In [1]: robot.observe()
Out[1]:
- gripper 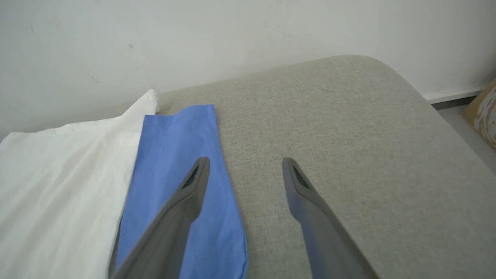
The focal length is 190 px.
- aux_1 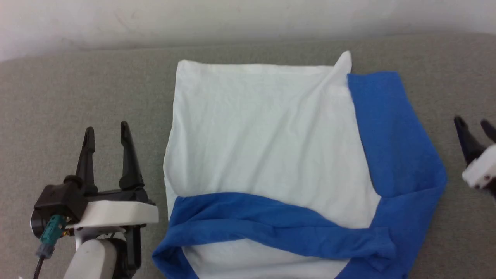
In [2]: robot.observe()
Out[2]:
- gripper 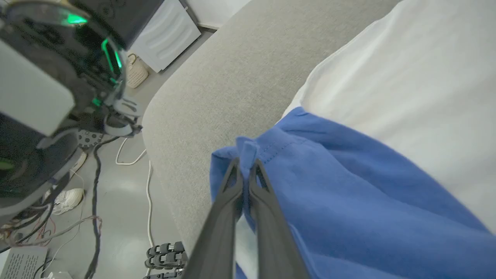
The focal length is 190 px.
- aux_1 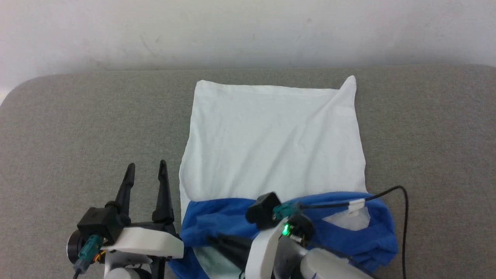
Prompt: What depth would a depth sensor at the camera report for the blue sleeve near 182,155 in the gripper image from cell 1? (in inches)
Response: 8.7

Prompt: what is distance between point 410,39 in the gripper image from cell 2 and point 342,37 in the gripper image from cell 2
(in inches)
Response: 2.5

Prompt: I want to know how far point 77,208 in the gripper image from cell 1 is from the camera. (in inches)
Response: 8.0

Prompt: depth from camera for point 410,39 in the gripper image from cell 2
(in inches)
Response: 6.8

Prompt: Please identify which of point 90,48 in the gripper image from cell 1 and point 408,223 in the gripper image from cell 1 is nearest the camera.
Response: point 408,223 in the gripper image from cell 1

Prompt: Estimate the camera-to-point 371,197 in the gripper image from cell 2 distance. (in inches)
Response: 4.9

